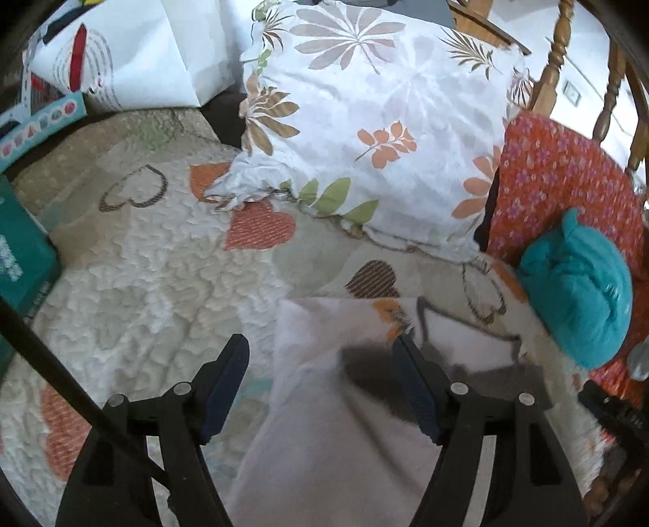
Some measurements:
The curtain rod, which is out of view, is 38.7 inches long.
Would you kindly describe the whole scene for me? The camera looks down at a bed covered with a quilted, heart-patterned bedspread, with dark gripper jaws reaching in from the bottom. A pale piece of fabric lies in front of the gripper, with a leaf-print pillow behind it. A red patterned fabric item and a bundled turquoise cloth are on the right, and bags and a teal package are on the left.
Work out how far the point at (365, 252) is from the camera's viewpoint. (in inches) 12.4 inches
How far back from the point at (224, 366) is the point at (263, 247) along the optical axis? (in inches) 7.5 inches
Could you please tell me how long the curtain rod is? 38.7 inches
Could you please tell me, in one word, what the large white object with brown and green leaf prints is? Pillow
What's the z-distance of the point at (135, 313) from the camera? (in inches) 7.0 inches
Which is closest to the camera between the quilted heart-pattern bedspread near (141, 283) and the floral pillow near (377, 121)? the quilted heart-pattern bedspread
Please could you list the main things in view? Bedspread, pillow, pale cloth, turquoise bundle, red patterned fabric, bags, gripper jaws
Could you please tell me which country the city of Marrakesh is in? Morocco
